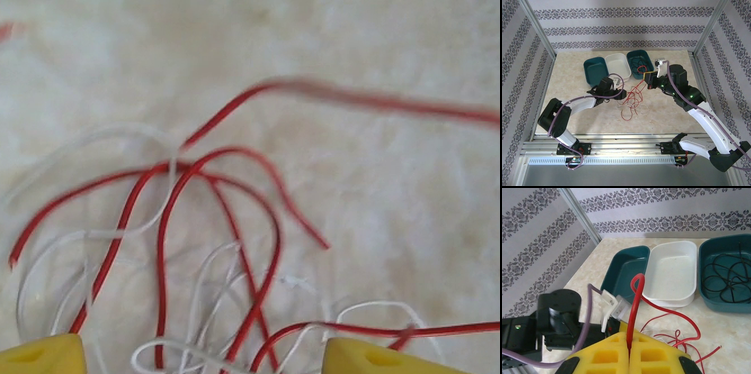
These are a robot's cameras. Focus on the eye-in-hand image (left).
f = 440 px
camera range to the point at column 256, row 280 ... 21.3 centimeters
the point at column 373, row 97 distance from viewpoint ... 30.7 centimeters
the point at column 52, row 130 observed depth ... 17.2 centimeters
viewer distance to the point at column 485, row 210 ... 35.5 centimeters
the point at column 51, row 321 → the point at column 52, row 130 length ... 7.5 centimeters
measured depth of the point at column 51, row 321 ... 15.4 centimeters
